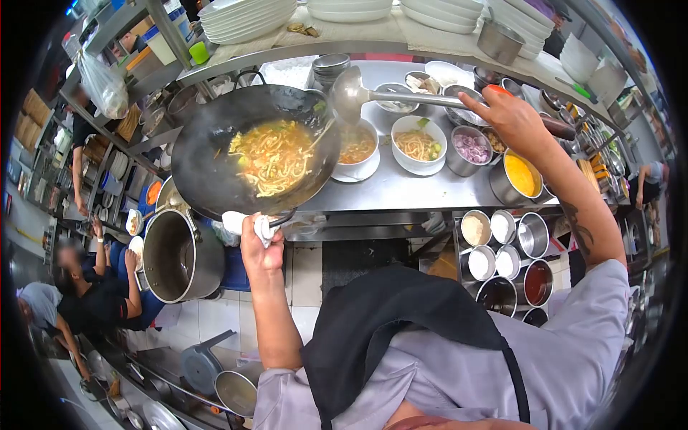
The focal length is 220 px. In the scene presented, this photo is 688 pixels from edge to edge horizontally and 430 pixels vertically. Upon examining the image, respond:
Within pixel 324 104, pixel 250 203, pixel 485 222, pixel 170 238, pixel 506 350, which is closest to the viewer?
pixel 506 350

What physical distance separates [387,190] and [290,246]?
930 mm

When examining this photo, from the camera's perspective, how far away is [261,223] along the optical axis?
0.357 m

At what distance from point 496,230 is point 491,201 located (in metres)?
0.111

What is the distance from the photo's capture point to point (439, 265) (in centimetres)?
97.0

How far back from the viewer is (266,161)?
56.1cm

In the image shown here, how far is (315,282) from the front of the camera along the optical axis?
4.563ft

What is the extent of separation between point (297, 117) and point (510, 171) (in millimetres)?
748

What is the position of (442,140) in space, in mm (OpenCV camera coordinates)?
(333, -237, 677)

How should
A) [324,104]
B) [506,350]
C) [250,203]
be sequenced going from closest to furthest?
[506,350]
[250,203]
[324,104]

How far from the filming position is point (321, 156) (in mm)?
540

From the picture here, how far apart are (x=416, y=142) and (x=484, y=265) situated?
48.2 cm

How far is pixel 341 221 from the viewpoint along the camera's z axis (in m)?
1.045

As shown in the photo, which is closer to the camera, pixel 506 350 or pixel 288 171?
pixel 506 350

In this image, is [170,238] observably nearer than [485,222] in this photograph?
No

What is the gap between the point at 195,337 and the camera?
4.106ft

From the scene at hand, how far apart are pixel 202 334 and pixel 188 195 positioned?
155.7 centimetres

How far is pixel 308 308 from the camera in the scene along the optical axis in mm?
1318

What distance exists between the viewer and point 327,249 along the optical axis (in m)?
1.436

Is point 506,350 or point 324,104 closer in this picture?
point 506,350

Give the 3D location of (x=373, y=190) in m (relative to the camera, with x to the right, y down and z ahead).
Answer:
(0.091, -0.063, 0.713)

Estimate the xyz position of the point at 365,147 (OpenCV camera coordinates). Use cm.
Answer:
(6.4, -19.5, 66.9)

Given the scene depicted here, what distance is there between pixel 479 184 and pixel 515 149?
0.499 m
